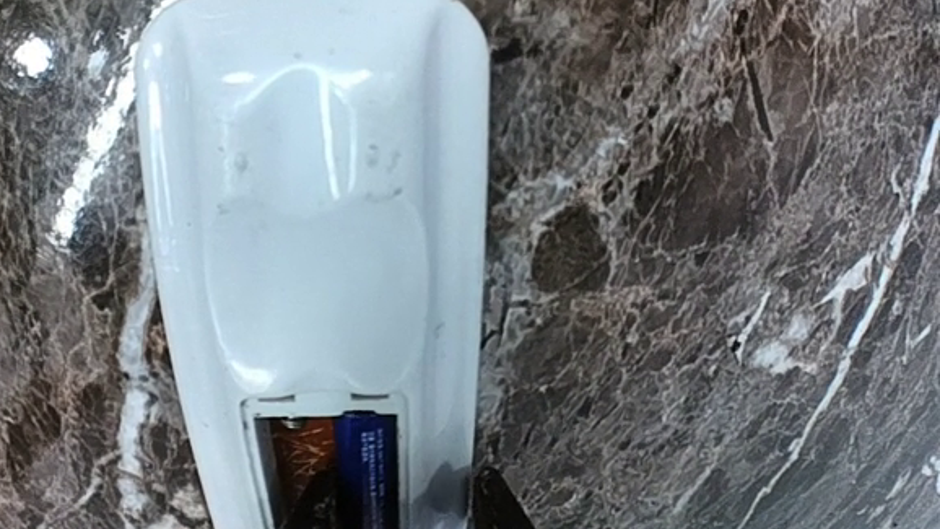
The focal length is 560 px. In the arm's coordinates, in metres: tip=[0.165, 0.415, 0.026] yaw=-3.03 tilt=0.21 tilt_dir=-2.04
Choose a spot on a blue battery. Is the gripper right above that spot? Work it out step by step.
Blue battery: at (366, 437)
Spot straight below the gripper: (406, 492)
Gap right in the picture: about -0.007 m
Gap up in the picture: about 0.021 m
Picture right, in the arm's axes = (cos(yaw), sin(yaw)) = (cos(-3.03), sin(-3.03)) = (-0.994, -0.111)
Picture up, in the arm's axes = (-sin(yaw), cos(yaw)) = (0.111, -0.994)
Move = gap right * picture right + gap up * picture up = -0.007 * (-0.994, -0.111) + 0.021 * (0.111, -0.994) = (0.009, -0.020) m
Goal = tip + move = (0.165, 0.415) + (0.009, -0.020) = (0.174, 0.395) m
Length of the move = sqrt(0.009^2 + (-0.020)^2) = 0.022 m
Lined up (within 0.02 m)? 0.022 >= 0.02, so no
